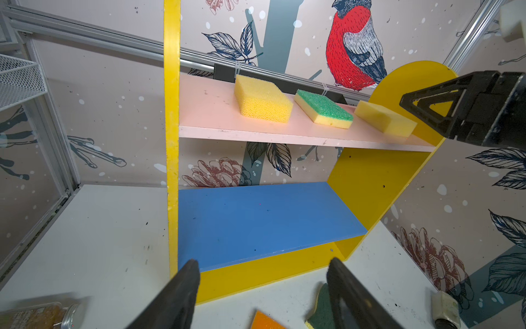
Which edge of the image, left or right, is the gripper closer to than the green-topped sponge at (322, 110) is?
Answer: left
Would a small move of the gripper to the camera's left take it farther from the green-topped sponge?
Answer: yes
